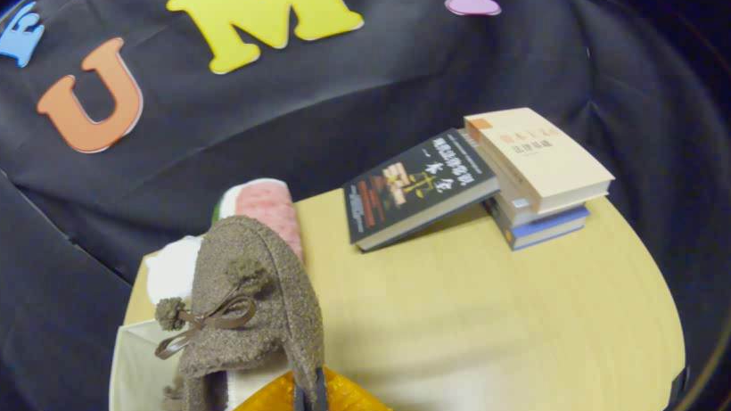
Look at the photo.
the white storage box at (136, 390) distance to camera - 21.5 cm
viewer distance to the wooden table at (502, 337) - 31.6 cm
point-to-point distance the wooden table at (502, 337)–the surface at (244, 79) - 72.0 cm
